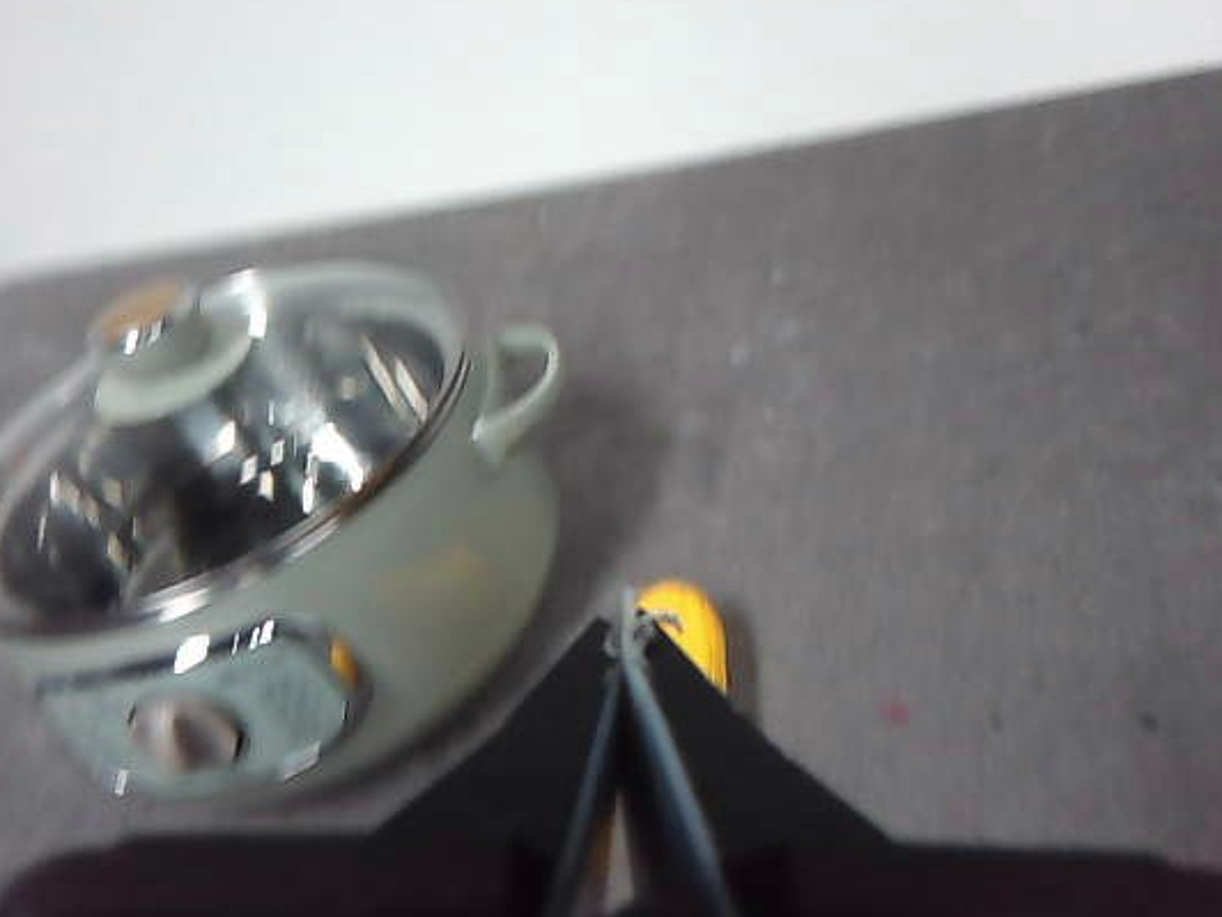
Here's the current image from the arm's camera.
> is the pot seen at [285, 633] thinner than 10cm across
No
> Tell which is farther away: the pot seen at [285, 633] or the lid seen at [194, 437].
The lid
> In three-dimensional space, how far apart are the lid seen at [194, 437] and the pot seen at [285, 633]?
199mm
